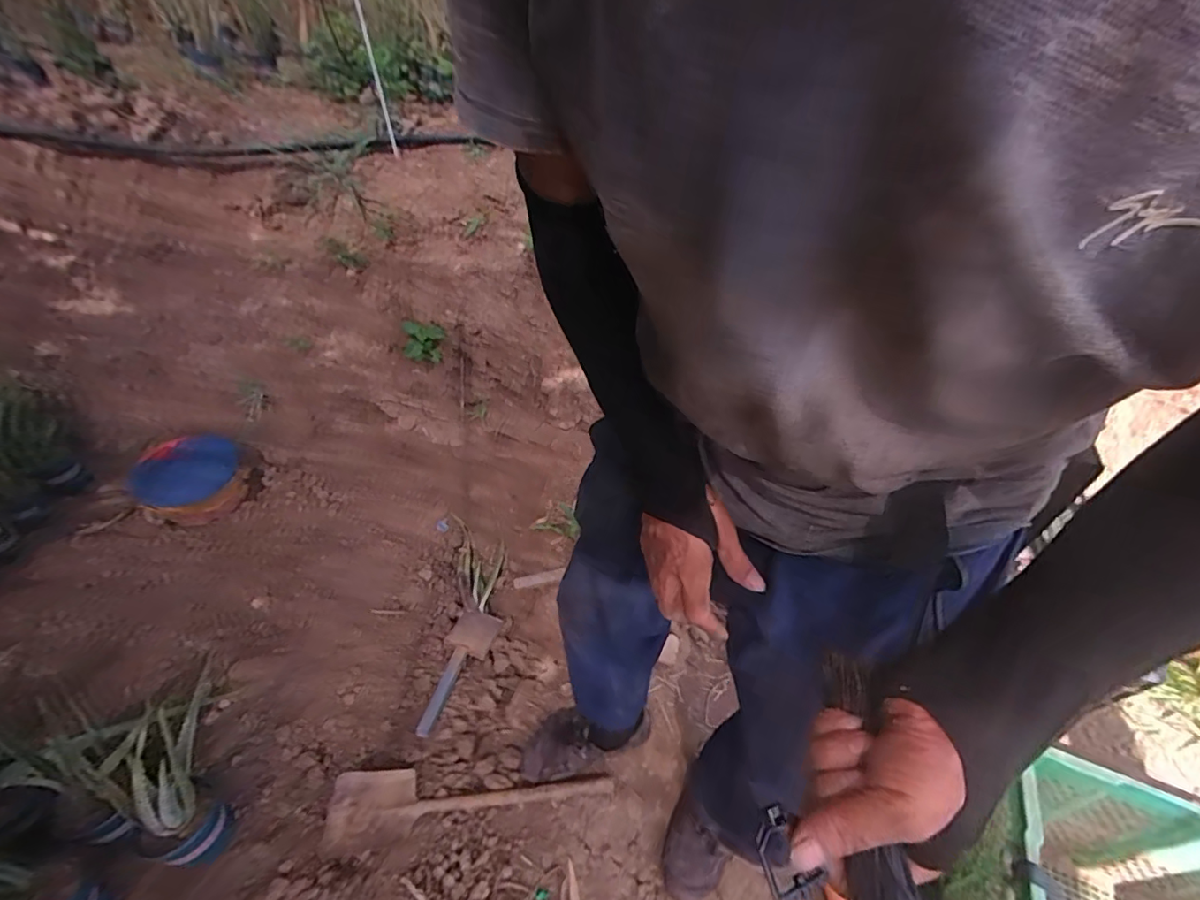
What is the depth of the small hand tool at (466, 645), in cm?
115.0
